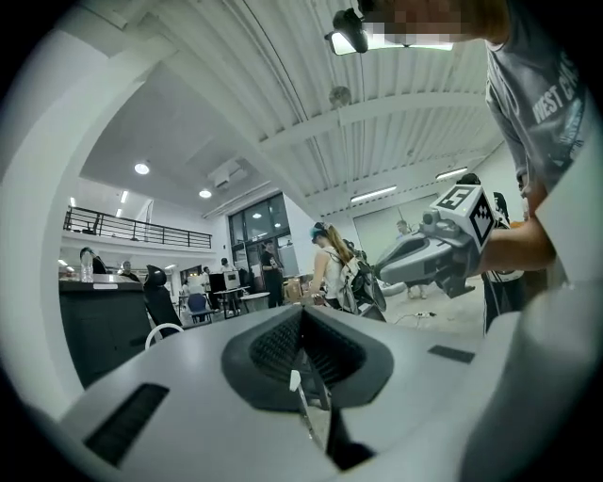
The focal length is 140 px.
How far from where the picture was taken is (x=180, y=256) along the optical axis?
468.1 cm

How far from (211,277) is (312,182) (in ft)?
10.418

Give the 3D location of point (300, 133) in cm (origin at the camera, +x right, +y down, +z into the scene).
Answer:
(-1.2, -124.3, 143.2)

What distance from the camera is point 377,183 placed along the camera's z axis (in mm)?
3245

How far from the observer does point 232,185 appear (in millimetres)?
5263

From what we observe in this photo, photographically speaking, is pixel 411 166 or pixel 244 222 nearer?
pixel 411 166

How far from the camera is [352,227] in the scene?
4768mm

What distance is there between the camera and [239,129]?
1.143 m

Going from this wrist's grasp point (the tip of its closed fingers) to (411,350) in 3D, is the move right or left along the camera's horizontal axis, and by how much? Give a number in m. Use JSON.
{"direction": "right", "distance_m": 0.036}

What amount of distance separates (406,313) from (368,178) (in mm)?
2899

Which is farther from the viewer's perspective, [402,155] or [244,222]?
[244,222]

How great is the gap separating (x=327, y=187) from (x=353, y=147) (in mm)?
1228

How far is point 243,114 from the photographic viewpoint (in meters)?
1.145

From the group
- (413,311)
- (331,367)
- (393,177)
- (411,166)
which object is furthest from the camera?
(393,177)

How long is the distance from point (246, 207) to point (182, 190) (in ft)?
9.283

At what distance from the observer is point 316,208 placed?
4.197 meters

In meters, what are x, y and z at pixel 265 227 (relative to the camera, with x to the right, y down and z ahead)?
(-1.521, -0.513, 5.894)

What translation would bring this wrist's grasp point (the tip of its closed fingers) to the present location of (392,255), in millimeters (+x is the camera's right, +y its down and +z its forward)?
(126, -29, 77)

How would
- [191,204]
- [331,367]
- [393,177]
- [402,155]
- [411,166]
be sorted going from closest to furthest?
[331,367], [402,155], [411,166], [393,177], [191,204]

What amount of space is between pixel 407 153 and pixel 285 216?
454.7cm

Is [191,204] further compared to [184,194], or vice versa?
[191,204]

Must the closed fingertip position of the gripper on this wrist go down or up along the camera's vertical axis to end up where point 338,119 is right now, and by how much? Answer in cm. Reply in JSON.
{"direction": "up", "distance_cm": 139.4}

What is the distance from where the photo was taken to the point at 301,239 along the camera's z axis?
5.179 meters

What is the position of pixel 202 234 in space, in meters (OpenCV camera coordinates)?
(-4.659, -0.213, 5.900)

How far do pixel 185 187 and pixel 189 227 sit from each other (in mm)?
1798

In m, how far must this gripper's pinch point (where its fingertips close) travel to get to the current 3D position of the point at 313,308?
0.007

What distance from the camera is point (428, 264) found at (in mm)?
138
